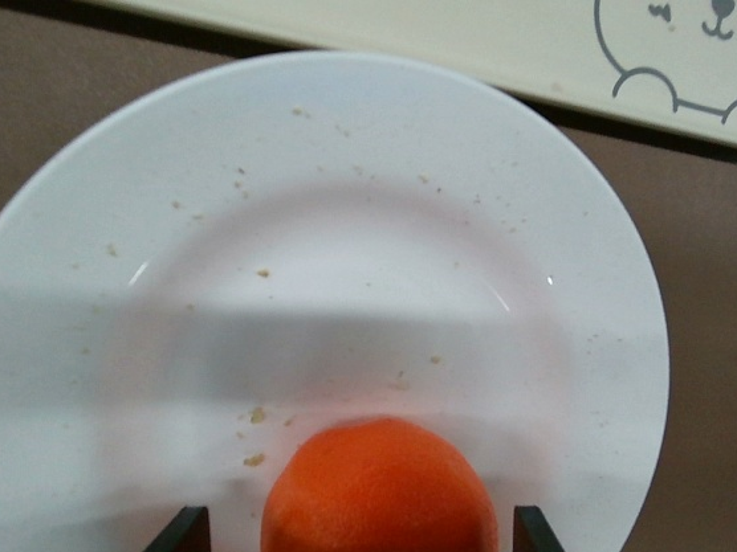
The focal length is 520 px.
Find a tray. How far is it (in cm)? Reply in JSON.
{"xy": [719, 72], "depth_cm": 20.5}
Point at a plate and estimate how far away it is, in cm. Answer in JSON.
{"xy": [298, 244], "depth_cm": 16.6}
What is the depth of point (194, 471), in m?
0.171
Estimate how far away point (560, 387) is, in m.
0.196
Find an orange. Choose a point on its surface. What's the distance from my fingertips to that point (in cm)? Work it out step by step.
Where the fingertips would meet: at (363, 517), depth ~ 16.4 cm
Orange: at (381, 523), depth ~ 13.8 cm
Forward = object depth - fingertip depth = 13.8 - 16.4 = -2.6 cm
Right of the fingertips ~ 0.6 cm
Down from the fingertips ~ -0.8 cm
Total distance = sqrt(forward**2 + right**2 + down**2) = sqrt((-2.6)**2 + 0.6**2 + (-0.8)**2) = 2.8 cm
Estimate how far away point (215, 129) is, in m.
0.133
